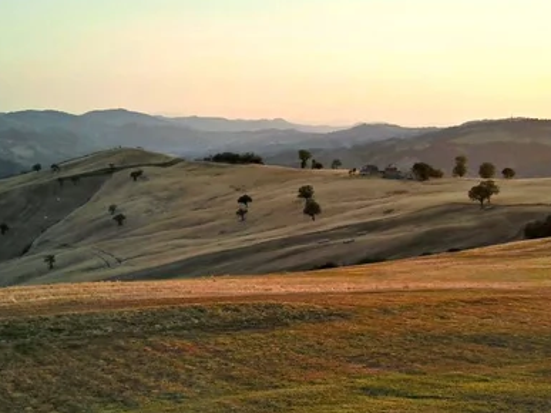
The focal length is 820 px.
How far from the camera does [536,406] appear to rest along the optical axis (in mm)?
18823

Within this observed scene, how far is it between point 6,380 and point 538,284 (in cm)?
2628

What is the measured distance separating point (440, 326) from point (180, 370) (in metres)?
9.45

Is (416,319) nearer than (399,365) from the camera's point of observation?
No

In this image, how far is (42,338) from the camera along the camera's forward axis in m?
28.6

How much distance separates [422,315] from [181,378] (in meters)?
10.4

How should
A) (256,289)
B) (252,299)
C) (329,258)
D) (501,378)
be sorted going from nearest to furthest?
(501,378)
(252,299)
(256,289)
(329,258)

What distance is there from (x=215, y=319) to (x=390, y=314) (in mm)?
6581

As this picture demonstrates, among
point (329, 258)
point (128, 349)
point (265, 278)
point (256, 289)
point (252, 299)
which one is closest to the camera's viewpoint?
point (128, 349)

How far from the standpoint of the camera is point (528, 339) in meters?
26.2

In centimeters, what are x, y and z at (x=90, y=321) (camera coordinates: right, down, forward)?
(-684, 425, 3048)

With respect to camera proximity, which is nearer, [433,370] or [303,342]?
[433,370]

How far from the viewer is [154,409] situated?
69.1ft

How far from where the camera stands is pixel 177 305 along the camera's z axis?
32.8 meters

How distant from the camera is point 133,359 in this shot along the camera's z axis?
25.9m

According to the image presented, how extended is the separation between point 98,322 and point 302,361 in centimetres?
902

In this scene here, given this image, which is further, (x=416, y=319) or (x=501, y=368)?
(x=416, y=319)

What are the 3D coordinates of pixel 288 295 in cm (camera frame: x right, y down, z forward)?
(56, 390, 3582)

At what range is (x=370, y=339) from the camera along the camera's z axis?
27.2 metres

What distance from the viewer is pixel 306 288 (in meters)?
40.4

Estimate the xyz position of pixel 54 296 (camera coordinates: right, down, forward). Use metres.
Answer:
(-10.49, 4.32, 39.36)

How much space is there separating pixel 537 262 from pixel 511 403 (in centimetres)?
3392

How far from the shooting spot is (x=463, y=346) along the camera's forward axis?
25537 millimetres
